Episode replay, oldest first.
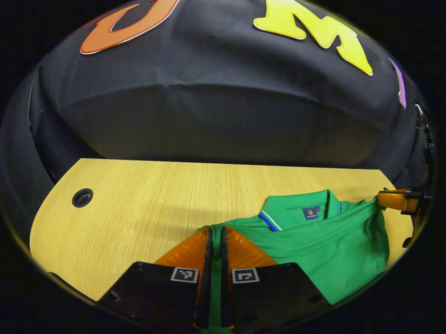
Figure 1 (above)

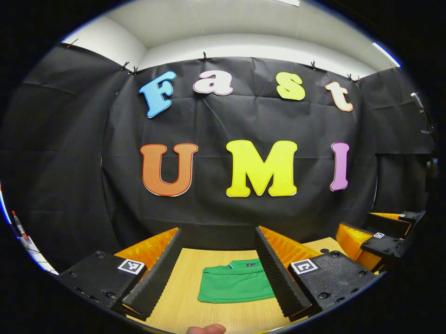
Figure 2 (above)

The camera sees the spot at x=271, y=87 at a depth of 68.9 centimetres.
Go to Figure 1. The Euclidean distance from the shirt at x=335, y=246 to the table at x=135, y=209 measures 31.1 centimetres.
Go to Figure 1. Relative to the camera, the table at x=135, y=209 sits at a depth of 18.9 centimetres.
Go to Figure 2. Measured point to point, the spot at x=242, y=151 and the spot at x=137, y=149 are 54.0 centimetres apart.
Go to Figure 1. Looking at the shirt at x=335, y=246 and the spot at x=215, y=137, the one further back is the spot at x=215, y=137.
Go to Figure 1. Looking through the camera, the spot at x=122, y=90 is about 19.4 centimetres away.
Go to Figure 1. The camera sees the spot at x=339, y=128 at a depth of 26.1 centimetres.
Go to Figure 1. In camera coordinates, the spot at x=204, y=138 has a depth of 28.0 centimetres.
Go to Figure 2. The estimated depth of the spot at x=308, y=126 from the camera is 64.2 centimetres.
